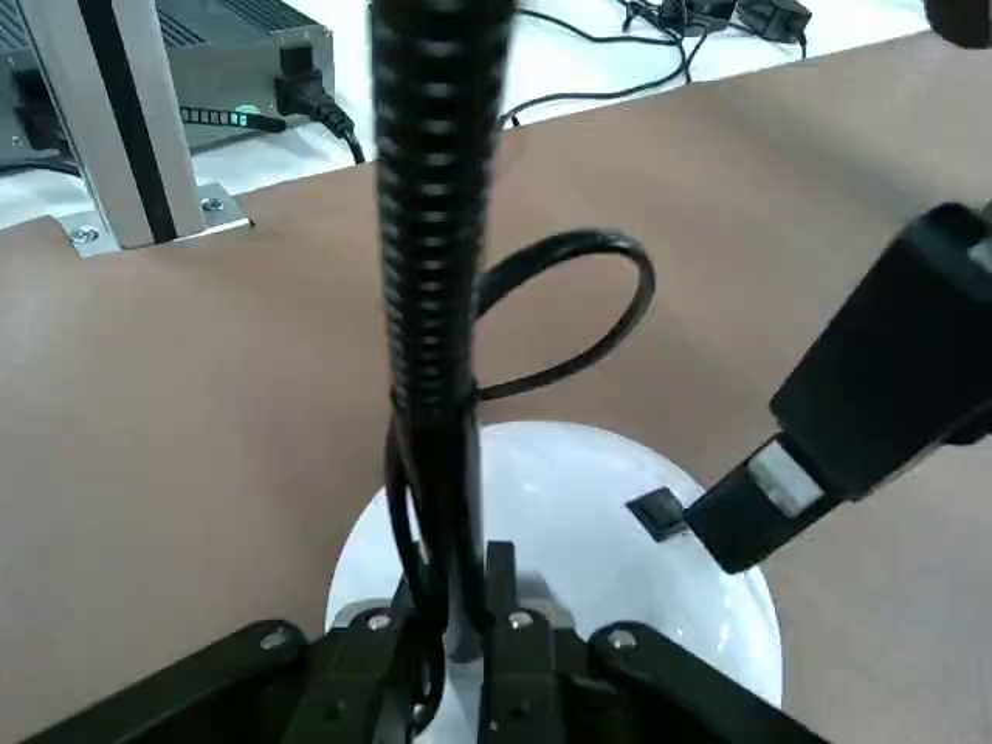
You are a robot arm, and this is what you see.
**Question:** A point further along the ray from the black gooseneck at column 434, row 233 past the metal post at column 109, row 124 lies on which side of the metal post at column 109, row 124, right or left? Format: JSON
**Answer:** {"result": "left"}

**Question:** Rotate the picture so its right edge becomes the top. Is the metal post at column 109, row 124 now above or below the black gooseneck at column 434, row 233? Format: JSON
**Answer:** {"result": "below"}

